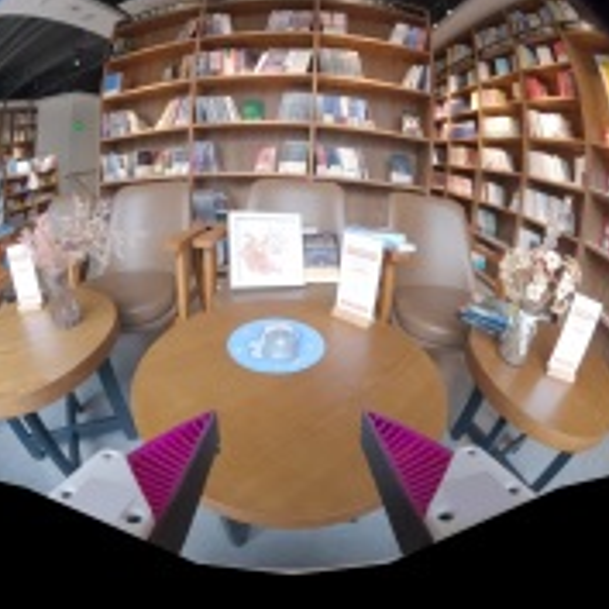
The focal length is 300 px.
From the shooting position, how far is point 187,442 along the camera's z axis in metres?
0.115

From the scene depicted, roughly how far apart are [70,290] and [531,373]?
45.85 inches

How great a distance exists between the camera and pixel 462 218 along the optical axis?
4.281 ft

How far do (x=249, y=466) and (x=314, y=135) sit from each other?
2255mm

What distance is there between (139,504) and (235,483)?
12.71 inches

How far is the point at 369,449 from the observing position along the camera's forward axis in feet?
0.434

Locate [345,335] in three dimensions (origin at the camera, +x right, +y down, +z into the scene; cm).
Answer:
(9.6, 7.1, 69.1)

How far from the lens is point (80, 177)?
4192 millimetres

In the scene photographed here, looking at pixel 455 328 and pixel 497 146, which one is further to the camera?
pixel 497 146

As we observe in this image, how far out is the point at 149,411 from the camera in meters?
0.423

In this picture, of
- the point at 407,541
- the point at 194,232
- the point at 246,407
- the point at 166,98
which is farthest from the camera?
the point at 166,98

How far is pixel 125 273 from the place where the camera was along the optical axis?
1206 millimetres

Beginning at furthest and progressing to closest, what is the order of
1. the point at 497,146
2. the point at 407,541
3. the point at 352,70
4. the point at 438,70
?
1. the point at 438,70
2. the point at 497,146
3. the point at 352,70
4. the point at 407,541

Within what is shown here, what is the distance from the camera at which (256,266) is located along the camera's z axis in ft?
3.698

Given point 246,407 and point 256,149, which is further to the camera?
point 256,149

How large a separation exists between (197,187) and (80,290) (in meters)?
1.689

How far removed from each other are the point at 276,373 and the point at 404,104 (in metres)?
2.364

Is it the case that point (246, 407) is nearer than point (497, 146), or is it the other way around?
point (246, 407)

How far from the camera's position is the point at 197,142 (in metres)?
1.871

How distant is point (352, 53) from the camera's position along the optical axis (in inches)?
58.98

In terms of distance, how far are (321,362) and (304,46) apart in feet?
7.261

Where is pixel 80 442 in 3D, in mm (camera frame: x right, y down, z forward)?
(-789, 496, 756)

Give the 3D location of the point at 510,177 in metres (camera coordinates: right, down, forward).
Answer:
(2.110, -1.275, 2.296)
